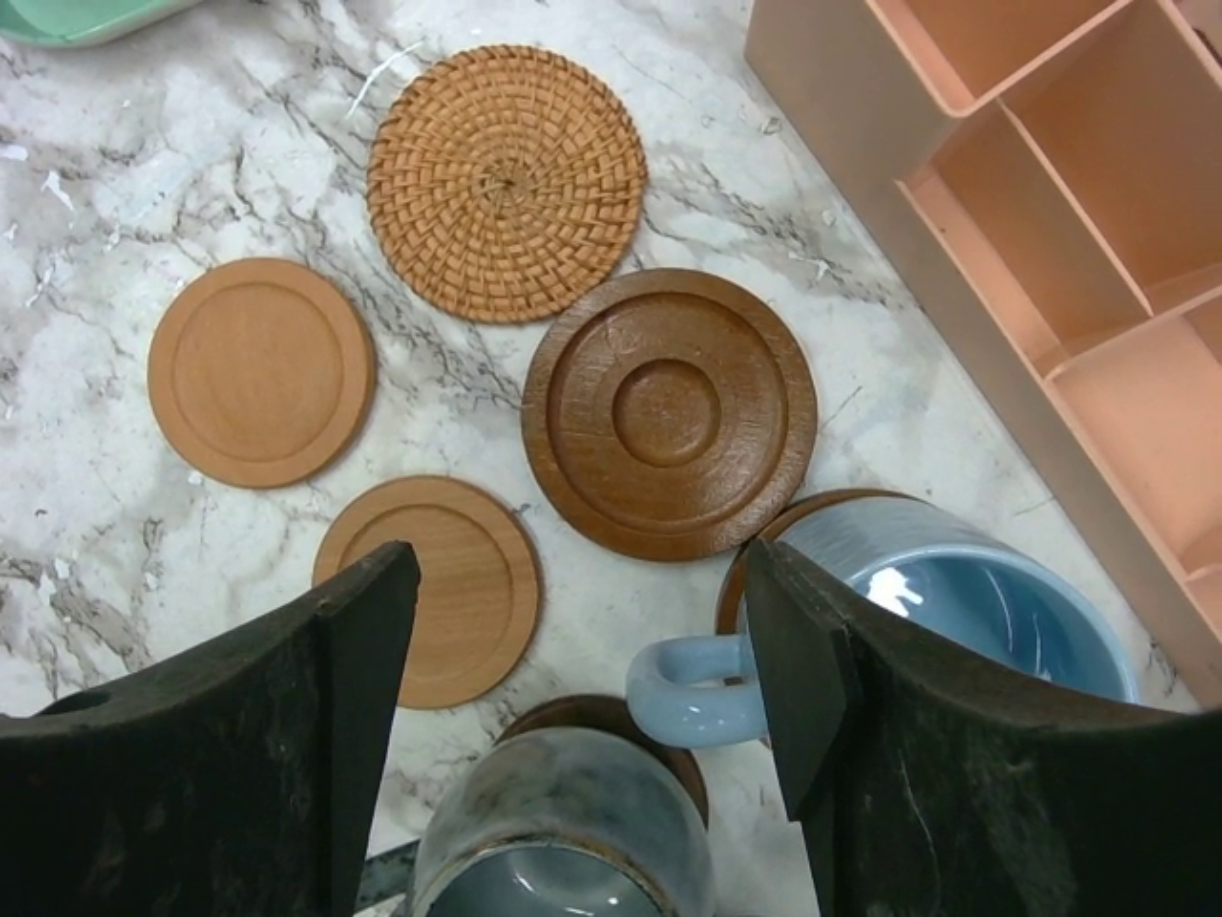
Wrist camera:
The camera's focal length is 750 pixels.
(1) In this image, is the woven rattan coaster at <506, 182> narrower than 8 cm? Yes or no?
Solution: no
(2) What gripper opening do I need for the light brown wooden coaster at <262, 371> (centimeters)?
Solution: roughly 9.0 cm
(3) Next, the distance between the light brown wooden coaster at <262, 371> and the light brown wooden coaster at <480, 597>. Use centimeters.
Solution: roughly 12.2 cm
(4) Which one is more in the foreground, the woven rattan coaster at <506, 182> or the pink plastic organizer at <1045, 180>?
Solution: the pink plastic organizer
